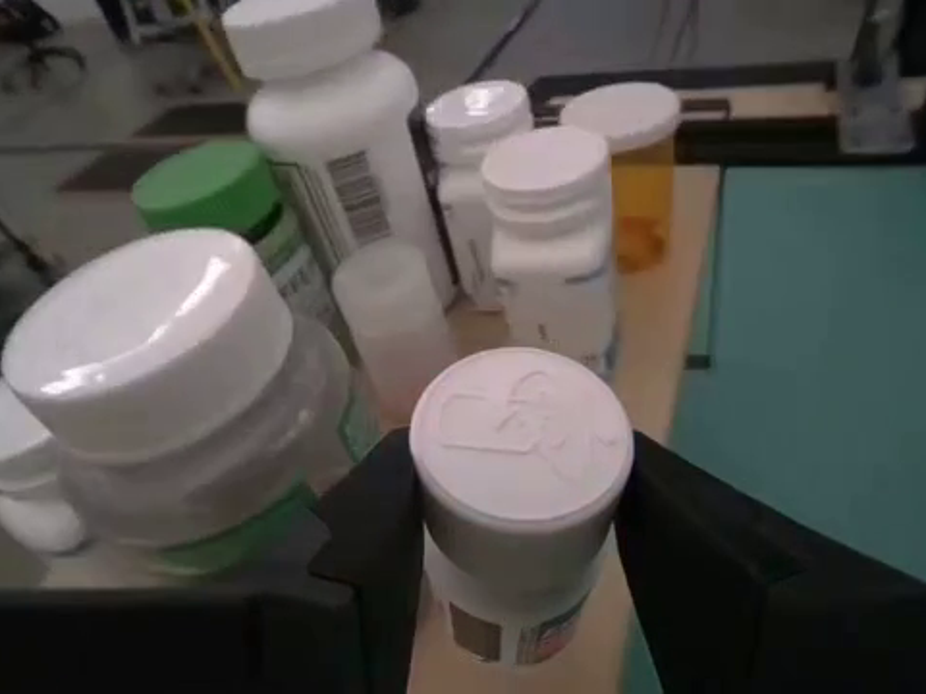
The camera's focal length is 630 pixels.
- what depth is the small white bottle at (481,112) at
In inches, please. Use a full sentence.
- Looking through the camera, the small white bottle at (481,112) is about 9.1 inches away.
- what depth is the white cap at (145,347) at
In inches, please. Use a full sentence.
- Looking through the camera, the white cap at (145,347) is about 4.1 inches away.
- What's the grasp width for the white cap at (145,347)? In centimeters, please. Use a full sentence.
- The span of the white cap at (145,347) from edge to edge is 4.5 centimeters.
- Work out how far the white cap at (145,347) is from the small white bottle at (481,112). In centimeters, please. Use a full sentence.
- The actual distance between the white cap at (145,347) and the small white bottle at (481,112) is close to 16.7 centimeters.
